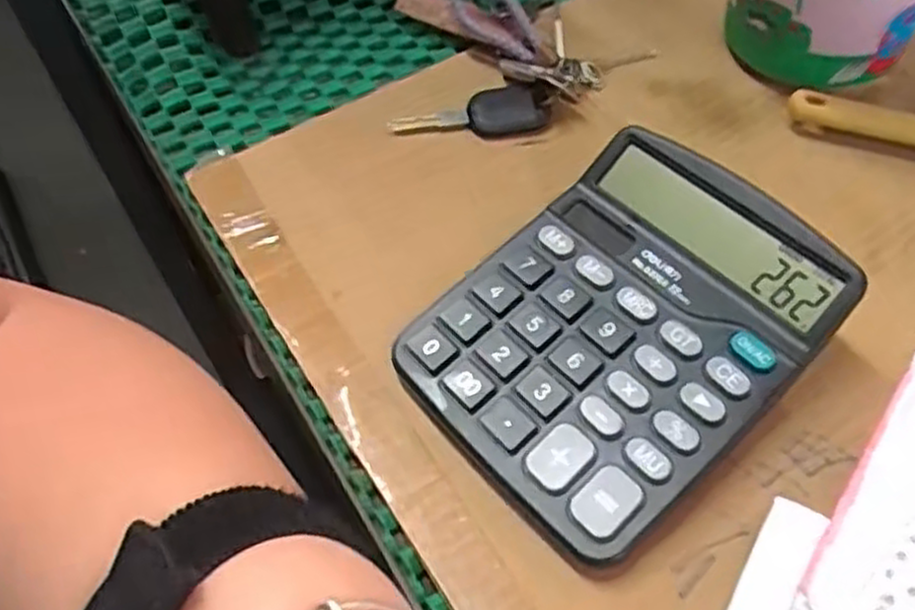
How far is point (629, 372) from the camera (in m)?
0.274
